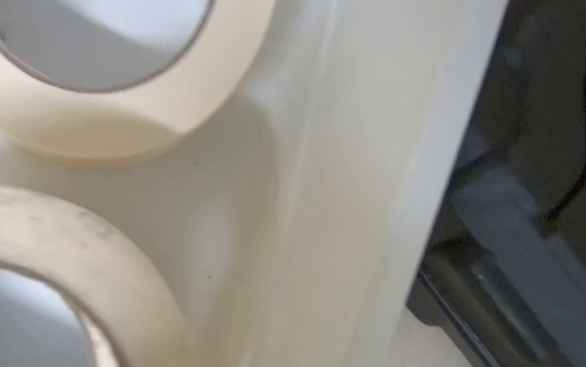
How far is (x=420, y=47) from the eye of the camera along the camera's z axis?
12.9 centimetres

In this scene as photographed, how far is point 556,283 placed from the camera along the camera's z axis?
146 millimetres

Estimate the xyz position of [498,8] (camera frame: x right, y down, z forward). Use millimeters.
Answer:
(42, -34, 123)

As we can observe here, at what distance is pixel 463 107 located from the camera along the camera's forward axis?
4.67 inches

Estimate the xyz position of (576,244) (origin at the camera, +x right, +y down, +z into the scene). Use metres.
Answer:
(0.069, 0.016, 0.145)

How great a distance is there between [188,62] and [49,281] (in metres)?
0.079

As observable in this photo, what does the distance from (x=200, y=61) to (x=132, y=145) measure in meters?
0.033

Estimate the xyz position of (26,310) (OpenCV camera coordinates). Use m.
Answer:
(-0.099, 0.044, 0.159)

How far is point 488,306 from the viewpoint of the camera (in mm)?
151

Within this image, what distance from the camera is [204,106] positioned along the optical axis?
0.500 ft

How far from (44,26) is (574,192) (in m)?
0.173

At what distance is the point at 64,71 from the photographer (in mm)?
170

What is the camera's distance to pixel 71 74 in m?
0.171

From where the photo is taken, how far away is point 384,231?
112mm

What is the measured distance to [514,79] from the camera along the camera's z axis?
0.460 feet

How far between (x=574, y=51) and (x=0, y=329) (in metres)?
0.192
